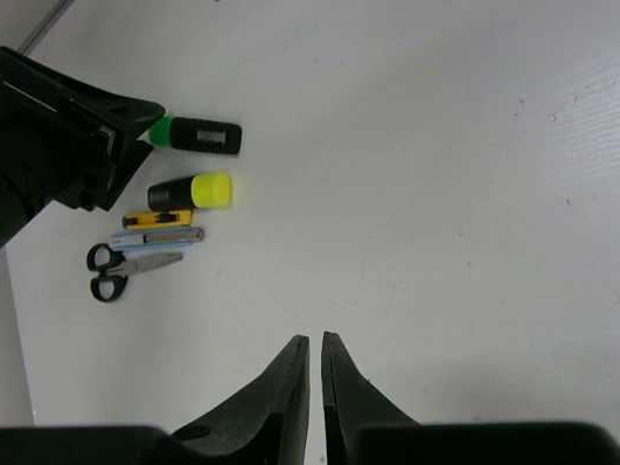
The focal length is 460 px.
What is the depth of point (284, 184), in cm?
34.5
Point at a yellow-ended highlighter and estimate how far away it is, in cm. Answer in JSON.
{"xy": [207, 189], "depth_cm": 37.3}
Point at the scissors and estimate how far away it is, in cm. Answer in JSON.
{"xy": [105, 262], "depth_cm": 49.9}
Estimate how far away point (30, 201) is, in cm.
29.4
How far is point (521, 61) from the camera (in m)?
0.242
